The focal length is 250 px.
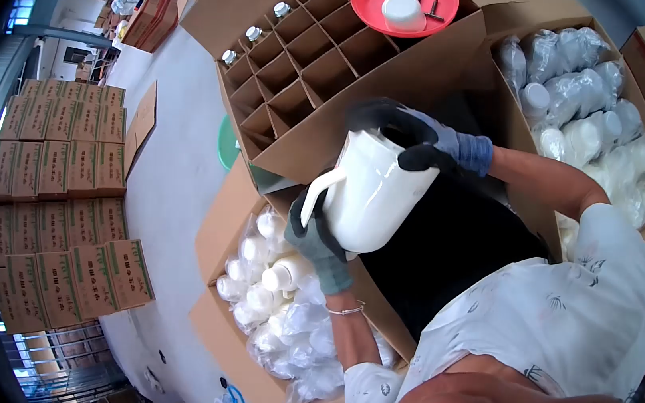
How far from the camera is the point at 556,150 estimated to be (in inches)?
13.69

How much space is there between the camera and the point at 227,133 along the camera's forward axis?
1.106 metres

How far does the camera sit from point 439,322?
357 millimetres

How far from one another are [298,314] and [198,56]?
6.110 feet

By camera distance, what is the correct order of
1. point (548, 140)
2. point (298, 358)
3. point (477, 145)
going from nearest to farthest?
1. point (477, 145)
2. point (548, 140)
3. point (298, 358)

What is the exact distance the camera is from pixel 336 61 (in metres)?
0.551

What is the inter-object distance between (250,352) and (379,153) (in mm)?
915

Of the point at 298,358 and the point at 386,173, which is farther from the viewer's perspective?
the point at 298,358

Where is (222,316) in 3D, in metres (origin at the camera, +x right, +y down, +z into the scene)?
(-0.435, 0.494, 0.910)

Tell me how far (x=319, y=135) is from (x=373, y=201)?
0.339 meters

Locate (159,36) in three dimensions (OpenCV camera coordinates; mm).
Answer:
(-1993, -1977, 1948)

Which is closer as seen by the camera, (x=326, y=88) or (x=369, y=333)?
(x=369, y=333)

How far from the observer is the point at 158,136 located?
1.794 m

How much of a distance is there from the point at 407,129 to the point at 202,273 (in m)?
1.039

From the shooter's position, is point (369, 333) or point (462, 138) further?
point (369, 333)

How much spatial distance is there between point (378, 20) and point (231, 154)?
36.79 inches

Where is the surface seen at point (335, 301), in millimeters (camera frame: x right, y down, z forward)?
(19, 148, 343)

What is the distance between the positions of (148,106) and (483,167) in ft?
9.476

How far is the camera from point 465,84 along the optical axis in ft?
1.818

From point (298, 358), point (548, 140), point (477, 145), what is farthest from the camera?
point (298, 358)

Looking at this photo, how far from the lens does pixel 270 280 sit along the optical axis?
30.16 inches

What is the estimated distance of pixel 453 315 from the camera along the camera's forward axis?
334 mm

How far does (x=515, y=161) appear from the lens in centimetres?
22.9
